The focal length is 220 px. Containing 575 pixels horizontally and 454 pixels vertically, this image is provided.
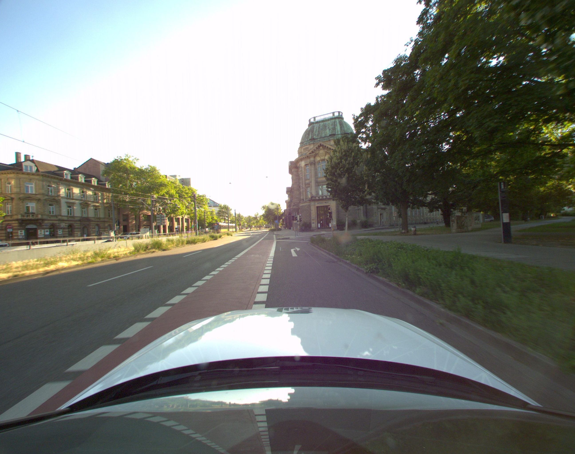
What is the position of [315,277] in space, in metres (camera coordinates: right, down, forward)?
(0.73, 1.56, 6.57)

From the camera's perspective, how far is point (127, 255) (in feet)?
39.9

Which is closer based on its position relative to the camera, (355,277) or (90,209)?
(355,277)

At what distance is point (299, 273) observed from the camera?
709 centimetres

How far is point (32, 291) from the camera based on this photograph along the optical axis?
18.8ft

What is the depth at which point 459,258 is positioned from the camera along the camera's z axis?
665 cm

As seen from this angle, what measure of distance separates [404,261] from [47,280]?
430 inches

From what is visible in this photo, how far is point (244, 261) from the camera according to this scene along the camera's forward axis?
976 cm

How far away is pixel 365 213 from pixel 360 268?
45635 millimetres

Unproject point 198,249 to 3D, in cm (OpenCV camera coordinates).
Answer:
(-726, 180, 1684)

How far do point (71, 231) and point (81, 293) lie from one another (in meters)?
57.8

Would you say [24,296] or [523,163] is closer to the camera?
[24,296]

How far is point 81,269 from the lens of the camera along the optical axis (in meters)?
8.93

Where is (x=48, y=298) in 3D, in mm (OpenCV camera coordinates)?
(-5797, 1709, 5140)

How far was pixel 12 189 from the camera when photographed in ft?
125

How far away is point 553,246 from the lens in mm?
8212

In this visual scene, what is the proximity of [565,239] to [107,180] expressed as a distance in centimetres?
7982

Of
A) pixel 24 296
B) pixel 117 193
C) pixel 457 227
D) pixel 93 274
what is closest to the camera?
pixel 24 296

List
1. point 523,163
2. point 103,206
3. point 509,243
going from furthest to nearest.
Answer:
point 103,206 > point 523,163 > point 509,243

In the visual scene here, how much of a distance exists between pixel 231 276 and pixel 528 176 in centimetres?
1789

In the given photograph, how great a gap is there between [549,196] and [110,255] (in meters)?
33.4

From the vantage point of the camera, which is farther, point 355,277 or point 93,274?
point 93,274

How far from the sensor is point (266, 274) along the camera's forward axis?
713 cm
